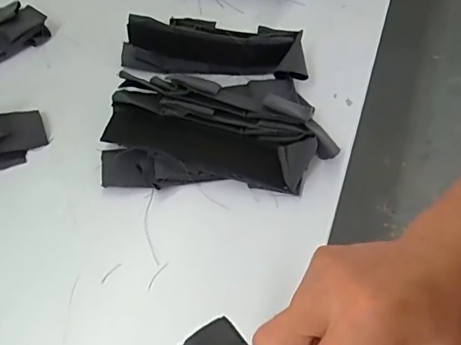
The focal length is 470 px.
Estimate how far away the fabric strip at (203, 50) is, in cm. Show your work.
Opposite edges: (123, 44), (305, 58)
Actual size ≈ 20.3 cm
Apparent size = √((305 − 123)² + (58 − 44)²) = 183 px
Depth = focal length × actual size ÷ apparent size = 470 × 20.3 ÷ 183 = 52.1 cm
